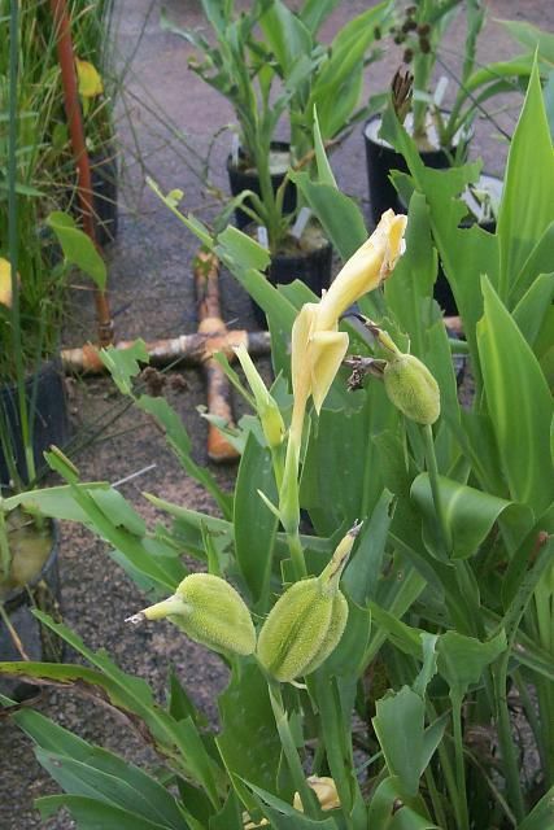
Estimate the distance from the camera to the broad green leaf near column 254, row 520.
Answer:
72.8 cm.
Distance between the unripe seed pod near column 306, row 621 and the black plastic nursery pot near column 469, row 223 please
Answer:
99.0 cm.
If I'm looking through this camera, how far away is the unripe seed pod near column 306, row 621?
Answer:
56.8 cm.
What distance separates the plant stem near column 507, row 739 from the camera?
Answer:
73.4 cm.
